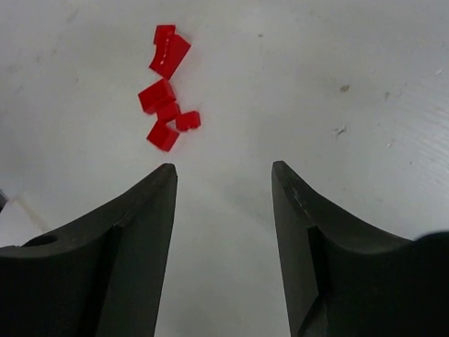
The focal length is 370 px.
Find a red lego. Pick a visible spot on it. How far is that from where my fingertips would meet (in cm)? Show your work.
Where the fingertips would meet: pixel (223, 170), depth ≈ 14.9 cm
Red lego: pixel (159, 95), depth ≈ 26.0 cm
Forward = object depth − fingertip depth = 26.0 − 14.9 = 11.1 cm
Right of the fingertips ≈ -5.0 cm
Down from the fingertips ≈ -3.9 cm
Total distance = √(forward² + right² + down²) = √(11.1² + (-5.0)² + (-3.9)²) = 12.8 cm
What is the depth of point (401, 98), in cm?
21.0
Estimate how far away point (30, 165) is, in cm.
30.5
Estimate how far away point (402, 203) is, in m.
0.20
